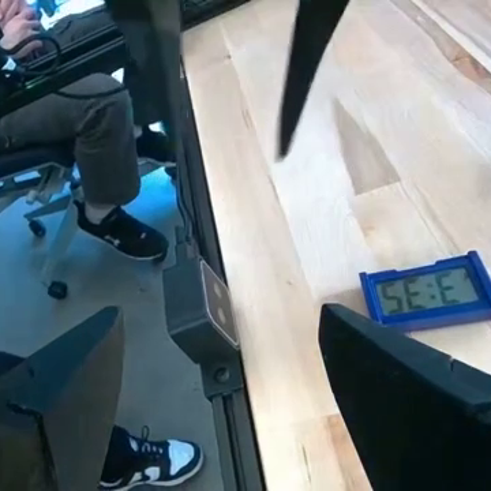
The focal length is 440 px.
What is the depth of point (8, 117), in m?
1.06
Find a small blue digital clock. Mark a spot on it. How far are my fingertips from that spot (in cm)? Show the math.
Where the fingertips would meet: at (232, 321), depth ~ 10.9 cm
Small blue digital clock: at (435, 295), depth ~ 23.5 cm
Forward = object depth - fingertip depth = 23.5 - 10.9 = 12.6 cm
Right of the fingertips ~ 12.1 cm
Down from the fingertips ~ 0.8 cm
Straight-line distance = sqrt(forward**2 + right**2 + down**2) = sqrt(12.6**2 + 12.1**2 + 0.8**2) = 17.5 cm
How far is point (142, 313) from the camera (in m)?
1.38
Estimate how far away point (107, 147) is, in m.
1.06
